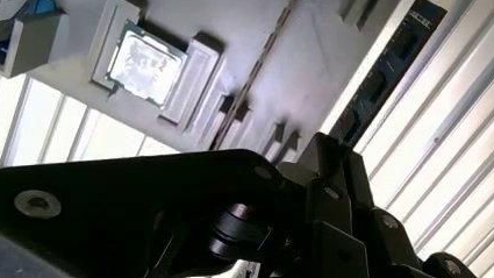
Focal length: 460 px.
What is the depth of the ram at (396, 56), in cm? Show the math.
Real span ~ 5.1 cm
Edges: (341, 140), (432, 3)
Span in pixels = sqrt((432 - 341)**2 + (140 - 3)**2) = 164 px
Distance = focal length * real span / span in pixels = 460 * 5.1 / 164 = 14.3 cm
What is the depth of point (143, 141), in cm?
29.7
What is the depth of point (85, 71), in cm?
26.0
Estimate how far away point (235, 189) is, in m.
0.100
